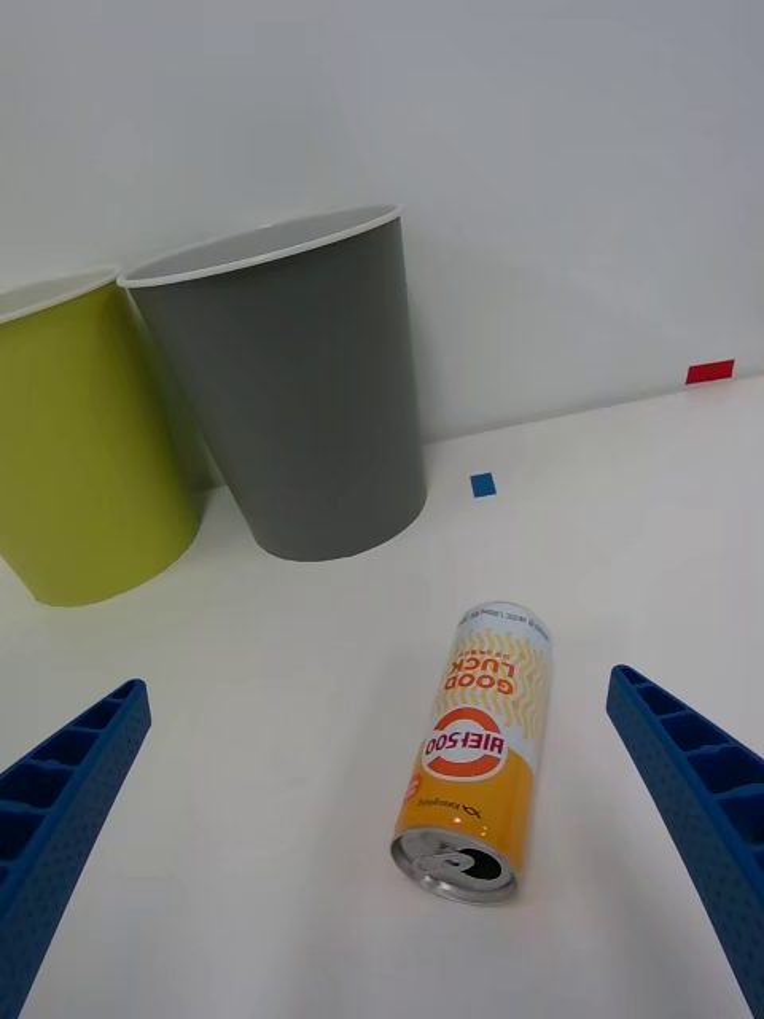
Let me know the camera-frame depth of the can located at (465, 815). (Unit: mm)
Close to 238 millimeters.

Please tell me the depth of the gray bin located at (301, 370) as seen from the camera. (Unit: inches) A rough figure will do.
Around 16 inches.

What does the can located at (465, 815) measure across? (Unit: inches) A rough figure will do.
I'd estimate 2 inches.

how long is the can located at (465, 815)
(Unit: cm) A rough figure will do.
It's 14 centimeters long.

